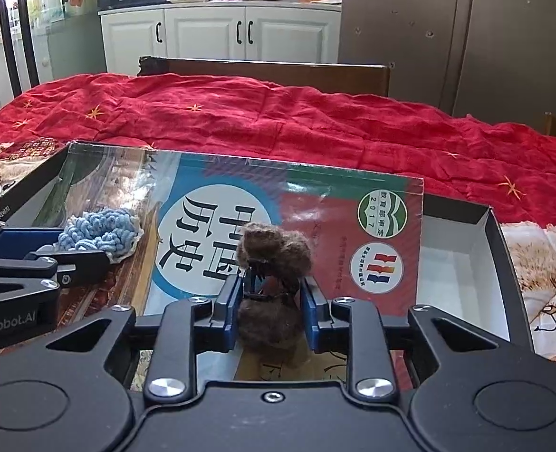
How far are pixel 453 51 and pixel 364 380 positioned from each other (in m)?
1.250

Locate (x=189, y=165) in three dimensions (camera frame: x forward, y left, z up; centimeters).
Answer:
(22.4, 5.8, 3.9)

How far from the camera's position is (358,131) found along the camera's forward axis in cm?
35.4

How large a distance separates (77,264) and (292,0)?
1.675m

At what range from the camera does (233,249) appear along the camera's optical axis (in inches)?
7.87

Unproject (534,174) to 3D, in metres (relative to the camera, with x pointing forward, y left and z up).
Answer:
(0.295, -0.268, 0.048)

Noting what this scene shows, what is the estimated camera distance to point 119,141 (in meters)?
0.330

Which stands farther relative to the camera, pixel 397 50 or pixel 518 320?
pixel 397 50

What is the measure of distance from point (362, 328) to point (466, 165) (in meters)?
0.288

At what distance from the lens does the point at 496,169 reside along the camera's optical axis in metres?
0.296

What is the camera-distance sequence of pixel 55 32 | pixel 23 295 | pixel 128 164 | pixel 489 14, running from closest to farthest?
pixel 23 295 < pixel 128 164 < pixel 489 14 < pixel 55 32

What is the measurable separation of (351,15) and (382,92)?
28.23 inches

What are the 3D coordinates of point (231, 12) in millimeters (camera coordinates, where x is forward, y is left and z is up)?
(1413, 213, 980)

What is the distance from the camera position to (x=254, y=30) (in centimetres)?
144.4

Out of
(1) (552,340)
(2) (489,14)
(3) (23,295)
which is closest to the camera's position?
(3) (23,295)

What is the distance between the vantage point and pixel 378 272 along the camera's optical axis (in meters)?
0.187

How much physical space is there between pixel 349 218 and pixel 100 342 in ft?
0.515

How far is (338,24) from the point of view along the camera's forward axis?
1343 mm

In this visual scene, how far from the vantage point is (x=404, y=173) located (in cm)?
29.3

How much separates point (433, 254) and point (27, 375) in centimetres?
22.0

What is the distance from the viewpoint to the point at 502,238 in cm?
17.3

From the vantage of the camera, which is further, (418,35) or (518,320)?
(418,35)

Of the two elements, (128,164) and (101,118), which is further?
(101,118)
